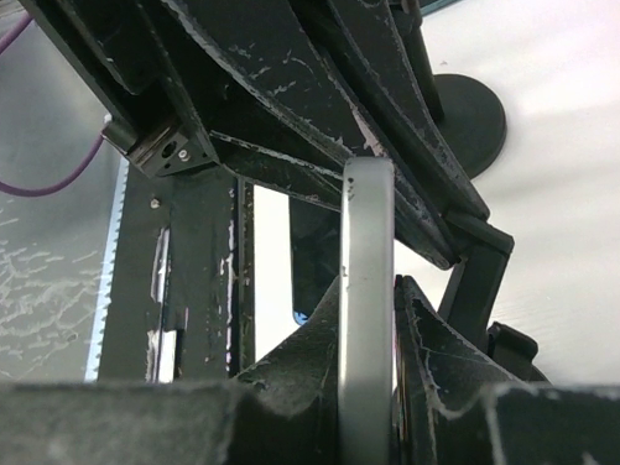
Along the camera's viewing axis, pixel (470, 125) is 41 cm out.
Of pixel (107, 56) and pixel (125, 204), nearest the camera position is pixel (107, 56).
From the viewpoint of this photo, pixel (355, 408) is 7 cm away.
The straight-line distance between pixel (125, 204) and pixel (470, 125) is 33 cm.
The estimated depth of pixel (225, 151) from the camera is 16 cm.
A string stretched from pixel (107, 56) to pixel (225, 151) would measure 6 cm.
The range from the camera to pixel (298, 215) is 45 cm.
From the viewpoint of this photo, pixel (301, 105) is 12 cm away.
